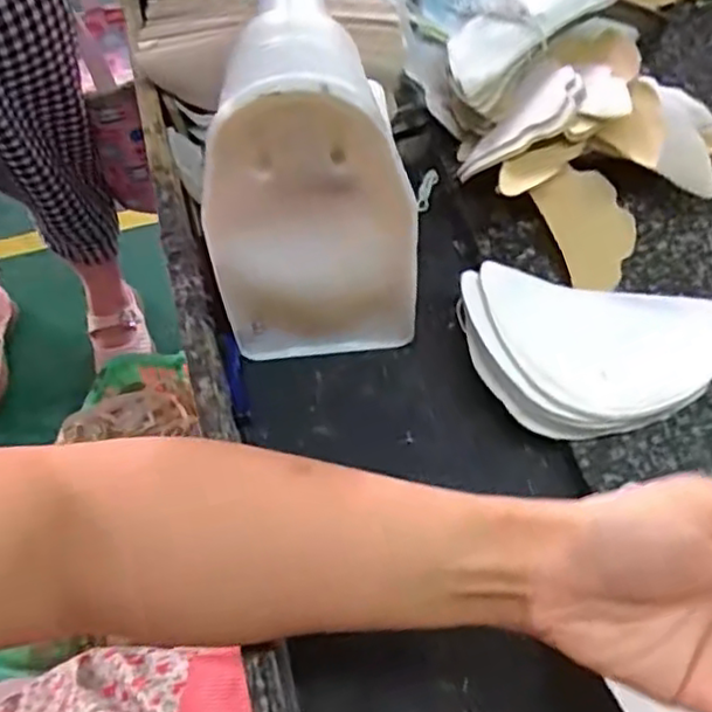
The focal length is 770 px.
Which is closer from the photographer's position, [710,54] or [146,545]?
[146,545]

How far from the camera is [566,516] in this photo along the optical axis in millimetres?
261

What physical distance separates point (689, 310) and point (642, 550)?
0.24m

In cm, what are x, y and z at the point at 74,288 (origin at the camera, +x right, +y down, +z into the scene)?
(-53.4, -13.0, 144.4)

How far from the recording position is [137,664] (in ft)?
1.56

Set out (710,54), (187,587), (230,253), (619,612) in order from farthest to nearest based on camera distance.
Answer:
(710,54)
(230,253)
(187,587)
(619,612)

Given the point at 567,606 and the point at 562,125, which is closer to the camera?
the point at 567,606

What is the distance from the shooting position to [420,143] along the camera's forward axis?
21.57 inches

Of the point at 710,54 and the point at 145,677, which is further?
the point at 710,54

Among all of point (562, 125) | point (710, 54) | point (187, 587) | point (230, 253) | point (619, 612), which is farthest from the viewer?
point (710, 54)

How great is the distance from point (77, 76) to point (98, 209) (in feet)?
0.65

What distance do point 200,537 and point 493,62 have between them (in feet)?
1.25

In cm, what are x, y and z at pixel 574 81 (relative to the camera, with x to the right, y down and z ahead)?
(14.4, -18.2, 50.5)

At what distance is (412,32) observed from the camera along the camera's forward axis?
1.822ft

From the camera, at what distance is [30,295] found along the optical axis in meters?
1.43

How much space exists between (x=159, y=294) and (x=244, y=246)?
123.4 centimetres

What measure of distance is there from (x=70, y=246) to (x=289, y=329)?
2.513ft

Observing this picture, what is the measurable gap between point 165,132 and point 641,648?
1.312 ft

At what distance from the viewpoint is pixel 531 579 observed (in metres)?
0.27

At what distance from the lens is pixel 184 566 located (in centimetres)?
29.7

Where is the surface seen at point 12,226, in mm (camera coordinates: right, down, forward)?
(-713, -270, 1576)

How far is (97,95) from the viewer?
3.121ft

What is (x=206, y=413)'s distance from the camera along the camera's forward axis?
38.2 cm
